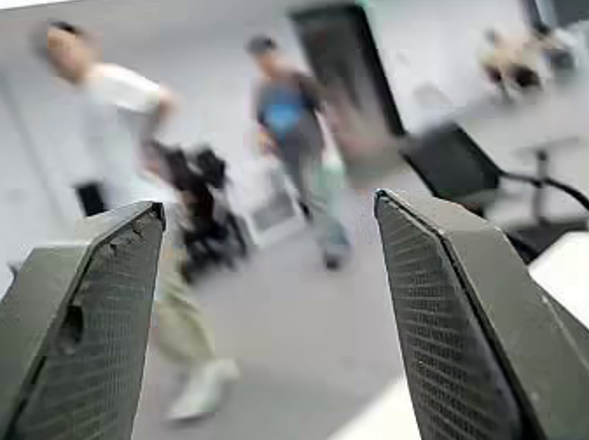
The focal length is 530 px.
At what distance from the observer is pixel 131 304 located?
8.2 cm

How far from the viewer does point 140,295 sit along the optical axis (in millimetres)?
88

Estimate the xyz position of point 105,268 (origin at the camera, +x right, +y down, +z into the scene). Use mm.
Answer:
(-26, 7, 72)

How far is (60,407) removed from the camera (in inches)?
2.38

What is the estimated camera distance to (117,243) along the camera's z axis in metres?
0.08

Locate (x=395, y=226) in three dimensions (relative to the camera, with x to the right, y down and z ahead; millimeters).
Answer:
(17, 1, 93)

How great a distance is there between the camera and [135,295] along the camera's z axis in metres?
0.08

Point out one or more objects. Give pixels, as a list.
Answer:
- office chair [451, 161]

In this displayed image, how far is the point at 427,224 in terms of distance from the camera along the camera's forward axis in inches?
3.18

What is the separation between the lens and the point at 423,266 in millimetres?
79

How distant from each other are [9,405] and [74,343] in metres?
0.01

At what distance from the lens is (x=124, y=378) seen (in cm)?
7.9

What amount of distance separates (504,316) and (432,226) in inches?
0.72
